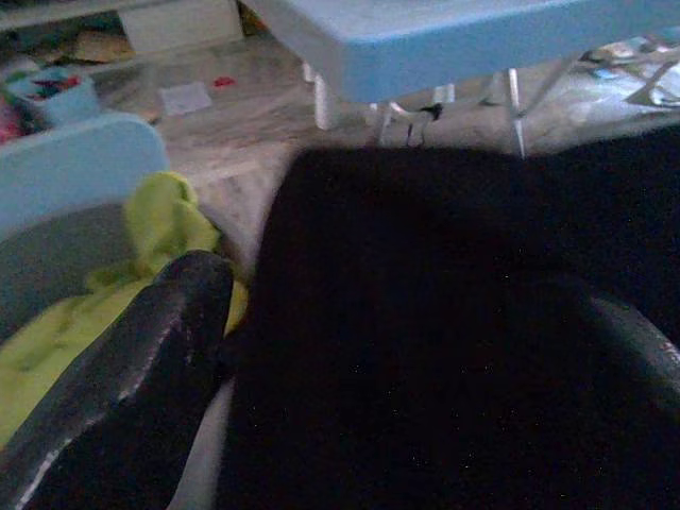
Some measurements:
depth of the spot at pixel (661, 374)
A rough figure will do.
about 0.06 m
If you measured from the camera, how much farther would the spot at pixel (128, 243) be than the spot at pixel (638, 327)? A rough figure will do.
about 0.38 m
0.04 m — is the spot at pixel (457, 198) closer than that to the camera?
no
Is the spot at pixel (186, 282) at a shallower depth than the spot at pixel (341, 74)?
yes
